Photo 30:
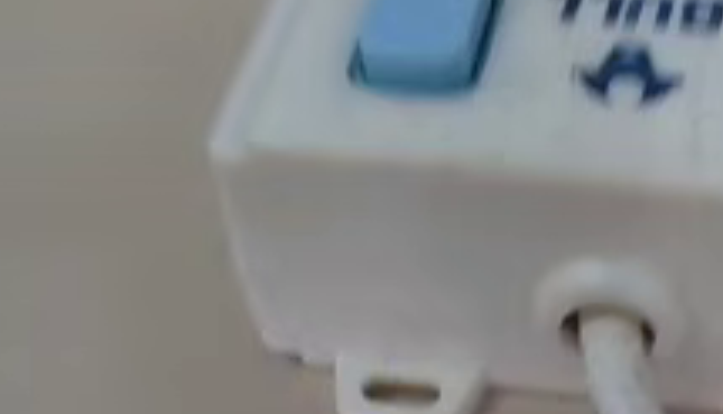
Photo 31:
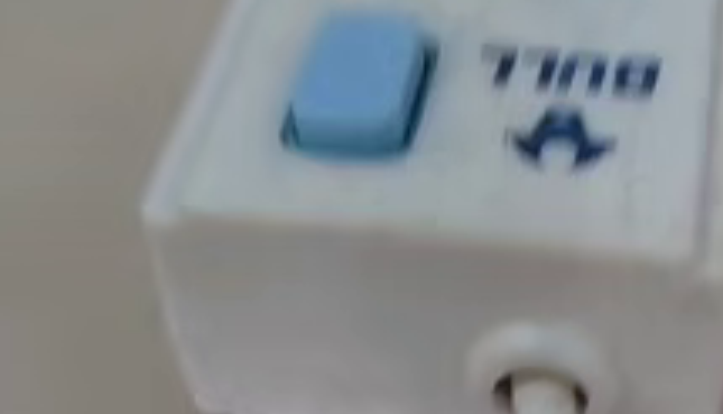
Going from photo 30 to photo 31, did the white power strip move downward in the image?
yes
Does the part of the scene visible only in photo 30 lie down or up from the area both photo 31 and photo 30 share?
down
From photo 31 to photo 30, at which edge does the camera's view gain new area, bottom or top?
bottom
